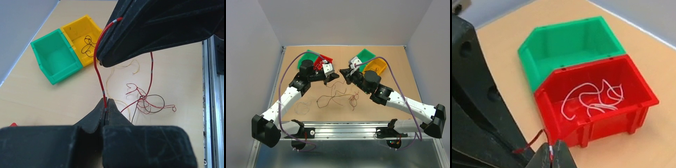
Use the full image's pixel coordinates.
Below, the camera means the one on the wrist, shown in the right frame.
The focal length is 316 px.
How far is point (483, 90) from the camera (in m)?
0.164
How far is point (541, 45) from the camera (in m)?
0.632
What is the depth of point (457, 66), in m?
0.144
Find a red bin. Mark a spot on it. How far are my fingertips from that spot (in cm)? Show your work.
Where the fingertips would meet: pixel (553, 149), depth ≈ 14.9 cm
Red bin: pixel (602, 123), depth ≈ 49.6 cm
Ahead = object depth - fingertip depth = 49.6 - 14.9 = 34.7 cm
Right of the fingertips ≈ 6.5 cm
Down from the fingertips ≈ 0.4 cm
Total distance = sqrt(ahead^2 + right^2 + down^2) = sqrt(34.7^2 + 6.5^2 + 0.4^2) = 35.3 cm
